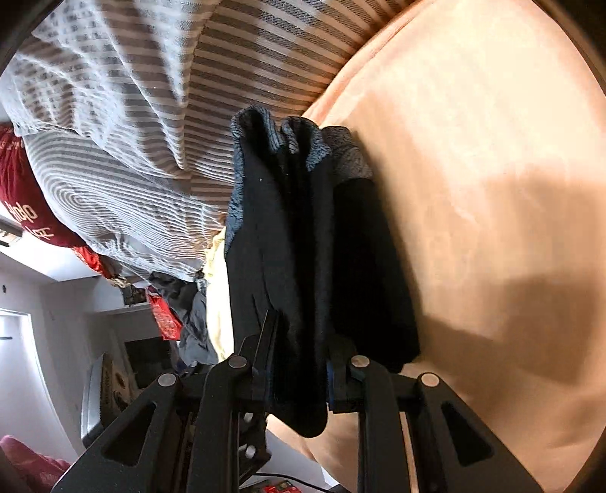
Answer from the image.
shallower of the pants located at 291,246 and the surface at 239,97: The pants located at 291,246.
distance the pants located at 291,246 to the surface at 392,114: 4 inches.
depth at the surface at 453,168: 4 inches.
